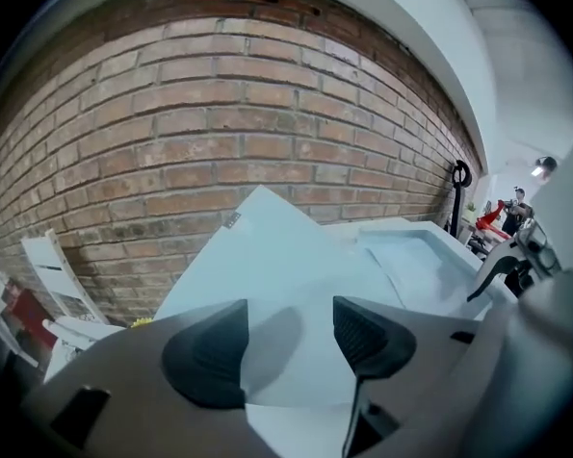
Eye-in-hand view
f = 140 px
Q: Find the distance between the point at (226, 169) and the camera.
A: about 29.8cm
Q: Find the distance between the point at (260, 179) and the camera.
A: about 33.2cm
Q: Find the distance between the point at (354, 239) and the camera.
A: about 39.4cm
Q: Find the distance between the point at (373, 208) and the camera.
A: about 50.1cm
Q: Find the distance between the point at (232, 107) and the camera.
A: about 23.8cm
